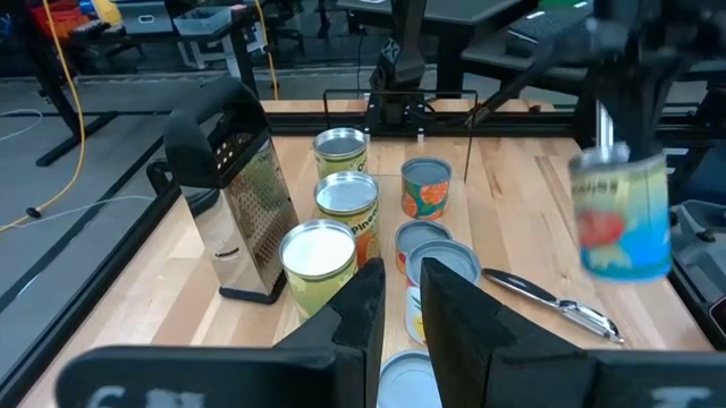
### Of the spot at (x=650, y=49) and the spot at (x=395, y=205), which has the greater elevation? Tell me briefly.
The spot at (x=650, y=49) is higher.

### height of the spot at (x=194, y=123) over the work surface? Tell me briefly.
It's 233 mm up.

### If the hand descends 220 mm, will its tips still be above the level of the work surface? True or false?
true

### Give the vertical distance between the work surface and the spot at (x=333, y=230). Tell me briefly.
It's 142 mm up.

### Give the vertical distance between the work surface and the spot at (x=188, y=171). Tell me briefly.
It's 189 mm up.

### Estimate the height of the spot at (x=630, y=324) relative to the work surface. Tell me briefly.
Its height is 0 mm.

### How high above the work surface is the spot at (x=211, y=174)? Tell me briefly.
Its height is 187 mm.

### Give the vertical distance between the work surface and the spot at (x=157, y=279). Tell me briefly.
Its height is 0 mm.

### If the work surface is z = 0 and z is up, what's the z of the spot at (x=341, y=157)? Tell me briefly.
It's 139 mm up.

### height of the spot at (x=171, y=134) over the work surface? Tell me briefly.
Its height is 223 mm.

